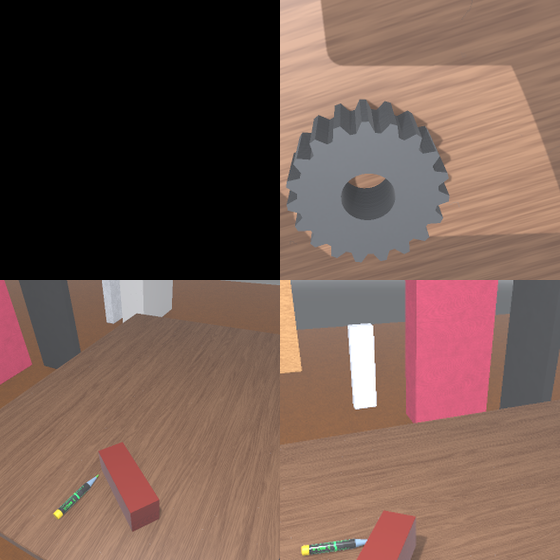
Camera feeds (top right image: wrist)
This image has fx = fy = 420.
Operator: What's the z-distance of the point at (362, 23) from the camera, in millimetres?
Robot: 102mm, roughly.
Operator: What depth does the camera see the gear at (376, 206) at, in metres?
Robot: Roughly 0.112m.
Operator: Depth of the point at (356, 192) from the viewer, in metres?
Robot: About 0.118m from the camera.
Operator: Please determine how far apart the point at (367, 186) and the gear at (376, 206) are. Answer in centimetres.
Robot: My estimate is 1.0cm.
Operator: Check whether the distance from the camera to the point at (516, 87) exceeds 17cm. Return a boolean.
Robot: False
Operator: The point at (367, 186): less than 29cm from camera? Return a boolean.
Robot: True
